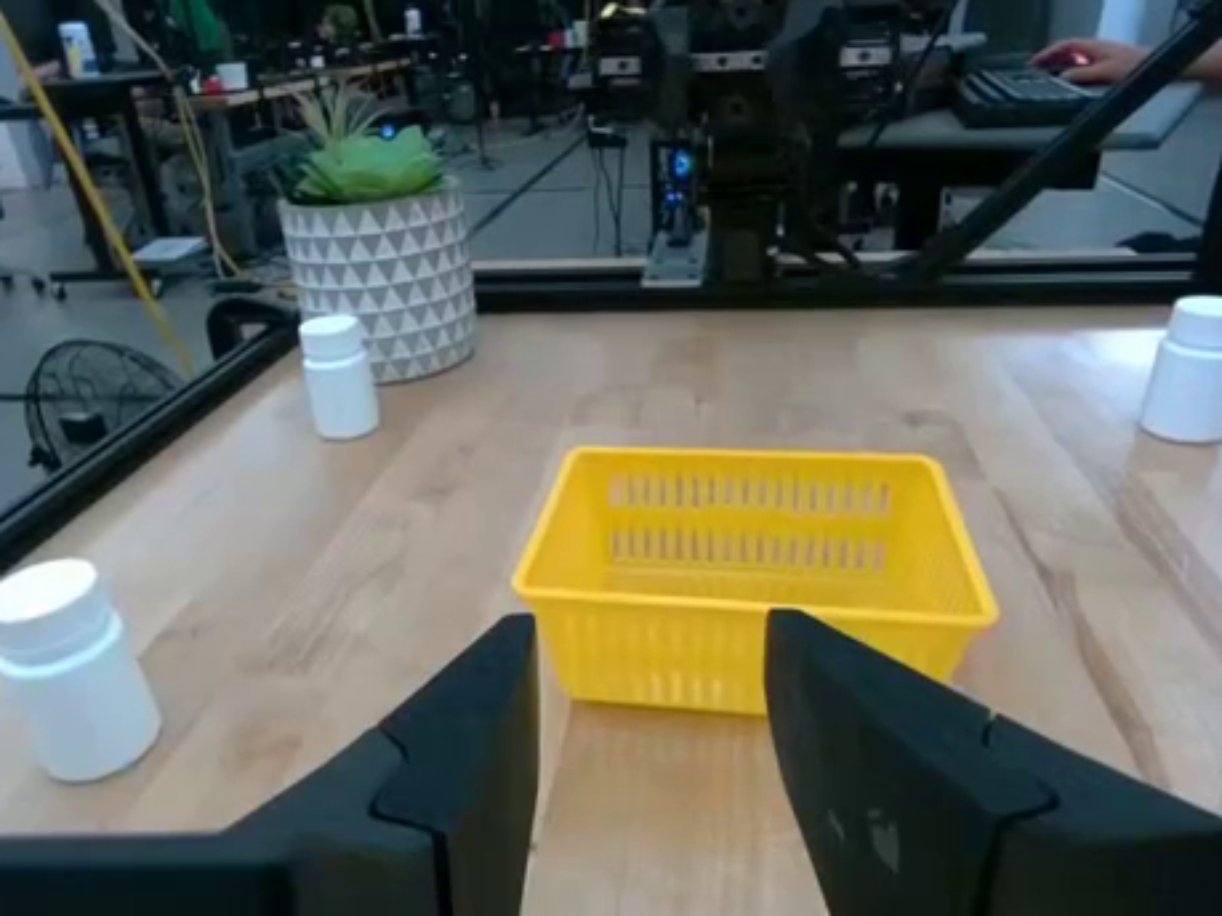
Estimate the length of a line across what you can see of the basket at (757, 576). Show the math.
Physical size ≈ 15.2 cm
Opposite edges: (515, 583), (986, 583)
Size in pixels = 986 - 515 = 471 px
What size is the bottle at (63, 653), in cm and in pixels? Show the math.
Physical size ≈ 7.8 cm
Opposite edges: (25, 567), (114, 769)
Size in pixels = √((114 - 25)² + (769 - 567)²) = 221 px
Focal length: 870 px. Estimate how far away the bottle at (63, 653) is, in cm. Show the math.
Distance from the camera = focal length · physical size / size in pixels = 870 · 7.8 / 221 = 30.7 cm
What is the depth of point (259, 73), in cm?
386.1
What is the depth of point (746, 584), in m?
0.368
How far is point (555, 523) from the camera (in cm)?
33.1
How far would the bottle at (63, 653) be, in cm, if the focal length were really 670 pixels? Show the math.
Distance from the camera = focal length · physical size / size in pixels = 670 · 7.8 / 221 = 23.6 cm
